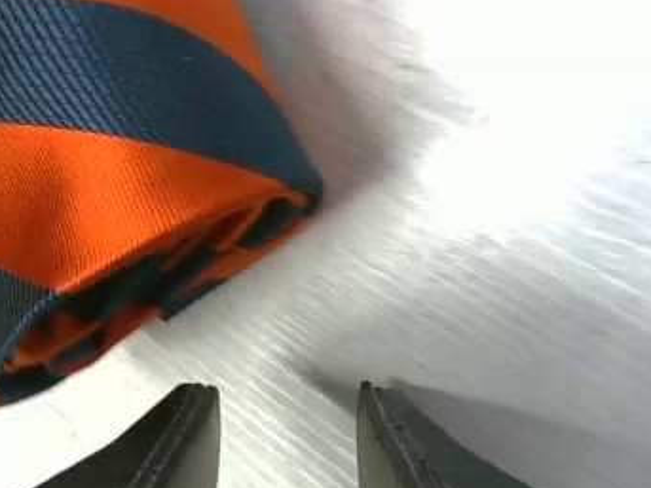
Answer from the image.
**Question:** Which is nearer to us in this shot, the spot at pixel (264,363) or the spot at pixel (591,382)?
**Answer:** The nearer one is the spot at pixel (591,382).

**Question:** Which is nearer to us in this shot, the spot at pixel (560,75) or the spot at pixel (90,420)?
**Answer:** The nearer one is the spot at pixel (560,75).

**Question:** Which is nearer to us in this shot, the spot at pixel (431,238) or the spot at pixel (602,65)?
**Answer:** The nearer one is the spot at pixel (602,65).

